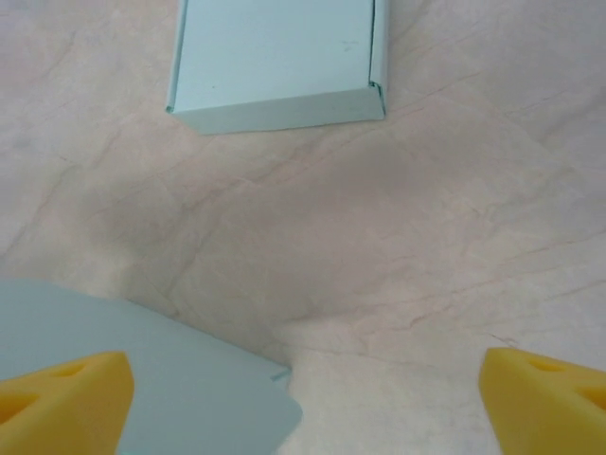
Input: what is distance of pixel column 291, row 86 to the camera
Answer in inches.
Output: 9.2
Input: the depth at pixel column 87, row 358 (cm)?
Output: 8.5
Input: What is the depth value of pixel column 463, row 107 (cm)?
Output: 23.7
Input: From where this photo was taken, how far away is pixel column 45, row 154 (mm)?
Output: 365
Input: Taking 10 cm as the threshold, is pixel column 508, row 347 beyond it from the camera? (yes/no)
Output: Yes.
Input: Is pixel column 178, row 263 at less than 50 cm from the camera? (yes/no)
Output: Yes.
